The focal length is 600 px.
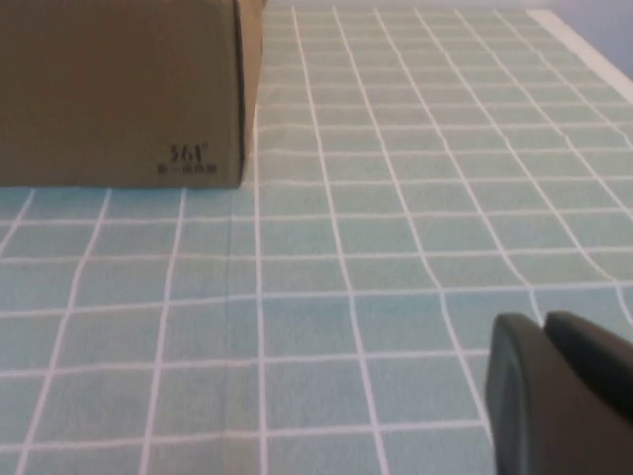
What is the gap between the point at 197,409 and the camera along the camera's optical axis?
26.6 centimetres

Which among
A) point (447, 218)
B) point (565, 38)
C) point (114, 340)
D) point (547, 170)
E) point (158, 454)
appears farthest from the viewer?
point (565, 38)

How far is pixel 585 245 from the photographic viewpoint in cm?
37.1

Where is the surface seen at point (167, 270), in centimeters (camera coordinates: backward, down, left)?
(-33.8, 1.2, 8.2)

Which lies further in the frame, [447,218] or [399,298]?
[447,218]

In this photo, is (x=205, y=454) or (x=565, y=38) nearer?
(x=205, y=454)

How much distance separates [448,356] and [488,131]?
0.252 m

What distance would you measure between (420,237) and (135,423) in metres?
0.200

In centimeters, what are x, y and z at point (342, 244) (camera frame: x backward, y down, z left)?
(-36.3, -0.3, -1.7)

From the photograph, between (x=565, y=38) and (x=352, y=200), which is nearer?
(x=352, y=200)

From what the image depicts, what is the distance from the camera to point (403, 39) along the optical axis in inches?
25.19

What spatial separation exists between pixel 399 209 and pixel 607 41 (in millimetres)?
529

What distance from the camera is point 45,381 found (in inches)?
10.85

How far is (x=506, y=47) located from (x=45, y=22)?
0.471 m

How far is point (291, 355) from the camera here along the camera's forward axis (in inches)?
11.50

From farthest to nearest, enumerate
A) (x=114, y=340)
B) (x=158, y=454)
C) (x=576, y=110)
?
1. (x=576, y=110)
2. (x=114, y=340)
3. (x=158, y=454)

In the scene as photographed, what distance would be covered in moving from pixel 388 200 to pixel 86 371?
21.8cm

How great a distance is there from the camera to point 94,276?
1.088 ft

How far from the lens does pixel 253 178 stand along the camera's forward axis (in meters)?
0.417

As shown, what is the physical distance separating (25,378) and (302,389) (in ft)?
0.414

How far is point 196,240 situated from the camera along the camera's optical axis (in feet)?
1.183

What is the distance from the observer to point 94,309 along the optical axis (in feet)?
1.023

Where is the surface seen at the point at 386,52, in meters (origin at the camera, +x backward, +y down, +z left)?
(-0.610, -0.199, -0.073)
